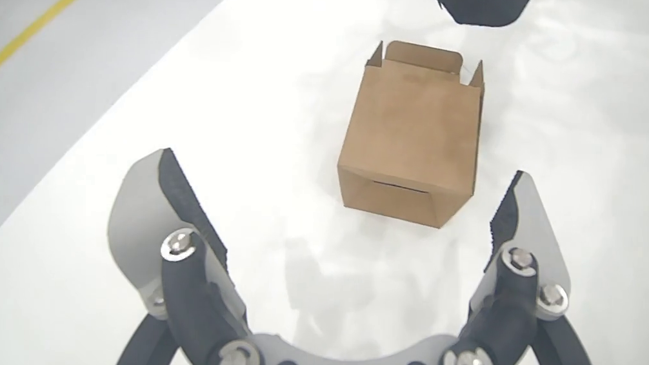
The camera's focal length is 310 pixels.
**Please tell me the depth of the carton seen at (x=415, y=135) as seen from the camera. [cm] Answer in a sentence.**
It's about 19 cm away.

**Teleop here, how wide is the carton seen at (x=415, y=135) so I can set the jaws? [cm] Tell me briefly.**
8 cm, roughly.

